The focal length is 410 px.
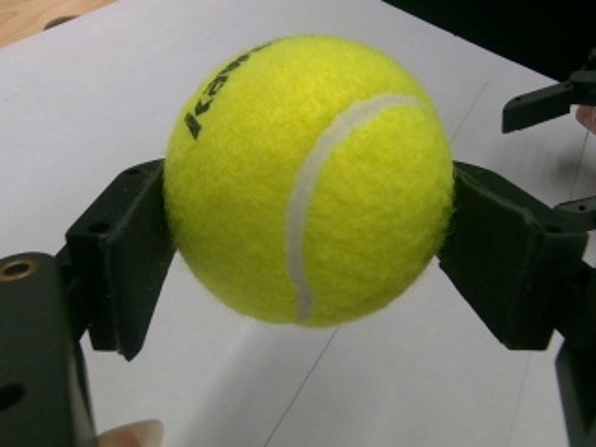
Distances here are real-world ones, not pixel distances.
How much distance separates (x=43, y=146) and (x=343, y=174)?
0.229 metres

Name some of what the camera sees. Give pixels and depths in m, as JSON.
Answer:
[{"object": "yellow tennis ball", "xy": [308, 181], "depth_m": 0.077}, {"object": "white table cover", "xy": [23, 140], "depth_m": 0.235}]

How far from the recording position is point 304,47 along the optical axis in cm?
8.5

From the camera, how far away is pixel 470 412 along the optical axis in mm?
195

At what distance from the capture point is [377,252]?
84mm

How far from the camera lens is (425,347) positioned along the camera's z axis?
210 millimetres

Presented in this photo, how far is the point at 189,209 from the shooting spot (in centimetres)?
8.8

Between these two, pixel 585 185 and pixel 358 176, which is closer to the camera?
pixel 358 176

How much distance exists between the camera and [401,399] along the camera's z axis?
19.2 centimetres

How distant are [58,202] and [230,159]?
0.179m

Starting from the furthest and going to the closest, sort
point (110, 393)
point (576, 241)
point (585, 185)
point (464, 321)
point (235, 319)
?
point (585, 185) → point (464, 321) → point (235, 319) → point (110, 393) → point (576, 241)

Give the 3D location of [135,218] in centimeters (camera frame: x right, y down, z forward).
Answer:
(-3.3, -0.1, 8.1)

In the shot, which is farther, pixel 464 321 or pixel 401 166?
pixel 464 321

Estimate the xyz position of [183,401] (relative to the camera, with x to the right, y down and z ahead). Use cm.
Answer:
(-4.9, 7.6, 17.0)

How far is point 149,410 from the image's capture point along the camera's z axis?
0.165 metres

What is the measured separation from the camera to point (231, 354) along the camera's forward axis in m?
0.186

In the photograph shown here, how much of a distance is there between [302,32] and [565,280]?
35.0 centimetres

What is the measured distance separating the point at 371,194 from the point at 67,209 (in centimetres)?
19.3
